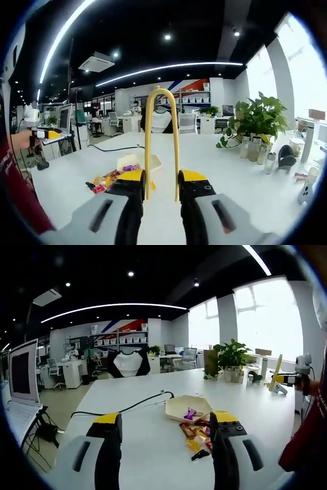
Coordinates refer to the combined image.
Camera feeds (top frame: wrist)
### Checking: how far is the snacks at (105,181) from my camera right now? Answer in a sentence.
The range from the camera to the snacks at (105,181) is 32 cm.

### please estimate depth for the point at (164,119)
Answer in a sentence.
As far as I can tell, the point at (164,119) is 128 cm from the camera.

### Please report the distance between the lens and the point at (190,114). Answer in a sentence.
Seen from the camera, the point at (190,114) lies at a depth of 244 cm.

